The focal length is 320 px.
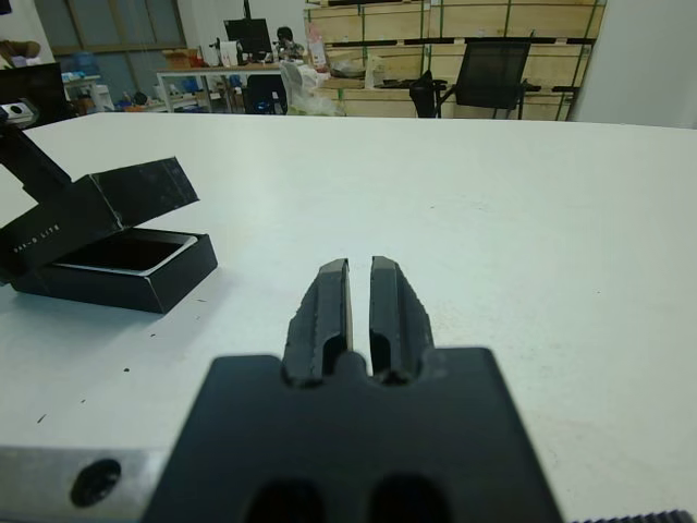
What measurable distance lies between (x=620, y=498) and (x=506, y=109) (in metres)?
2.501

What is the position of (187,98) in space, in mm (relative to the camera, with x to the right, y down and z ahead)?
(-2427, -2552, 4535)

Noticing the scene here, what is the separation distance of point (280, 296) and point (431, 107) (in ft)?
7.738

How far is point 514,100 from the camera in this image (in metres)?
2.036

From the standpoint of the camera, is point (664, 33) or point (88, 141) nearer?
point (88, 141)

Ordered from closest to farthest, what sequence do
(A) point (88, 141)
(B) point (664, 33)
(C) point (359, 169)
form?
(C) point (359, 169), (A) point (88, 141), (B) point (664, 33)

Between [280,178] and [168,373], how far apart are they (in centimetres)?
25.3

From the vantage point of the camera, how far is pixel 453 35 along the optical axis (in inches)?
89.49

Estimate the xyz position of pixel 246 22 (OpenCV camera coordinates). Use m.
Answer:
(-1.371, -3.113, 3.871)

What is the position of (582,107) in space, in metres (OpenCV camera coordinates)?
(1.493, -1.157, 2.148)

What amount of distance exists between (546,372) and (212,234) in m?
0.226

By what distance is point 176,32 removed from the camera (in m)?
4.601

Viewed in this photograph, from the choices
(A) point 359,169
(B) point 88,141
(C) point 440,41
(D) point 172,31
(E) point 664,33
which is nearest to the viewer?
(A) point 359,169

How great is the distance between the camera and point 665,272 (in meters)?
0.184

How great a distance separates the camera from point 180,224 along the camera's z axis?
0.837 ft

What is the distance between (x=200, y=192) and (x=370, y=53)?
3027 millimetres

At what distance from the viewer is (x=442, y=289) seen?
0.582 ft

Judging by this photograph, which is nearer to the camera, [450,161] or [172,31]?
[450,161]

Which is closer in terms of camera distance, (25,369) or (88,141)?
(25,369)

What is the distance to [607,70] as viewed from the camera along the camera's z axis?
1974mm

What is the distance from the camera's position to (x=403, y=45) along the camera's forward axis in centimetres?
259.8

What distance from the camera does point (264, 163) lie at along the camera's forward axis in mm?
387

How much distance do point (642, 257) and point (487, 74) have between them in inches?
95.09
